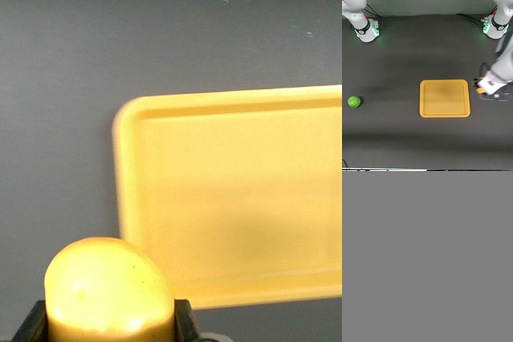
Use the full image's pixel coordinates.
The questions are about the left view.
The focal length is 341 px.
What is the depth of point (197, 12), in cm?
38.1
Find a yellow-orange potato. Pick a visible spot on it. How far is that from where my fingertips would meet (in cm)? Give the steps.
Where the fingertips would meet: pixel (113, 331), depth: about 16.4 cm
Yellow-orange potato: pixel (106, 314), depth: about 13.5 cm
Forward = object depth - fingertip depth = 13.5 - 16.4 = -2.9 cm
Right of the fingertips: about -0.1 cm
Down from the fingertips: about -1.8 cm
Distance = sqrt(forward^2 + right^2 + down^2) = sqrt((-2.9)^2 + (-0.1)^2 + (-1.8)^2) = 3.4 cm
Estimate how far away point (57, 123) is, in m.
0.402
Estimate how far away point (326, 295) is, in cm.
47.1
